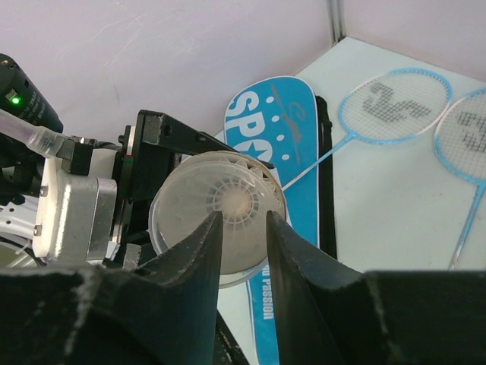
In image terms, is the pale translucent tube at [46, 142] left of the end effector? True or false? true
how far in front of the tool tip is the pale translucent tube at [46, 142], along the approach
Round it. 3 centimetres
